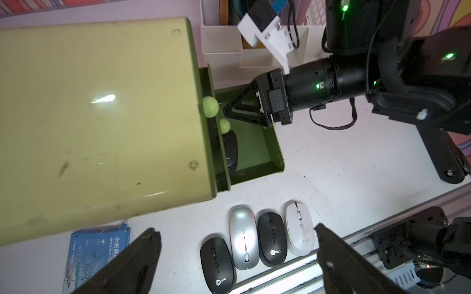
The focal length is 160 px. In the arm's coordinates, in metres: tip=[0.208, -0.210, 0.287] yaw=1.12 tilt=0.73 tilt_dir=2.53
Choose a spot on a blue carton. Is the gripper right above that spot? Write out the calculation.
Blue carton: at (97, 244)
Where the gripper would land: (218, 202)
Offset right in the picture ≈ -0.227 m
Offset up in the picture ≈ -0.066 m
Picture right, in the arm's axes = (cos(yaw), sin(yaw)) = (cos(1.12), sin(1.12)) = (0.436, 0.900)
Picture up, in the arm's axes = (-sin(yaw), cos(yaw)) = (-0.900, 0.436)
Move = offset right × picture right + offset up × picture up = -0.227 × (0.436, 0.900) + (-0.066) × (-0.900, 0.436) = (-0.040, -0.233) m
New position = tip + move = (0.208, -0.210) + (-0.040, -0.233) = (0.168, -0.443) m
Distance to move = √((-0.040)² + (-0.233)²) = 0.236 m
Lined up (within 0.02 m)? 0.236 ≥ 0.02, so no
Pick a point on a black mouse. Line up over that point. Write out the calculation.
Black mouse: at (218, 266)
Where the gripper would land: (218, 202)
Offset right in the picture ≈ 0.002 m
Offset up in the picture ≈ -0.107 m
Picture right, in the arm's axes = (cos(yaw), sin(yaw)) = (cos(1.12), sin(1.12)) = (0.436, 0.900)
Picture up, in the arm's axes = (-sin(yaw), cos(yaw)) = (-0.900, 0.436)
Move = offset right × picture right + offset up × picture up = 0.002 × (0.436, 0.900) + (-0.107) × (-0.900, 0.436) = (0.097, -0.045) m
New position = tip + move = (0.208, -0.210) + (0.097, -0.045) = (0.305, -0.255) m
Distance to move = √(0.097² + (-0.045)²) = 0.107 m
Already lined up (within 0.02 m)? 0.107 ≥ 0.02, so no
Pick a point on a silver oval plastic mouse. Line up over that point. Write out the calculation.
Silver oval plastic mouse: at (242, 227)
Where the gripper would land: (218, 202)
Offset right in the picture ≈ 0.050 m
Offset up in the picture ≈ -0.044 m
Picture right, in the arm's axes = (cos(yaw), sin(yaw)) = (cos(1.12), sin(1.12)) = (0.436, 0.900)
Picture up, in the arm's axes = (-sin(yaw), cos(yaw)) = (-0.900, 0.436)
Move = offset right × picture right + offset up × picture up = 0.050 × (0.436, 0.900) + (-0.044) × (-0.900, 0.436) = (0.061, 0.026) m
New position = tip + move = (0.208, -0.210) + (0.061, 0.026) = (0.269, -0.184) m
Distance to move = √(0.061² + 0.026²) = 0.066 m
Already lined up (within 0.02 m)? 0.066 ≥ 0.02, so no
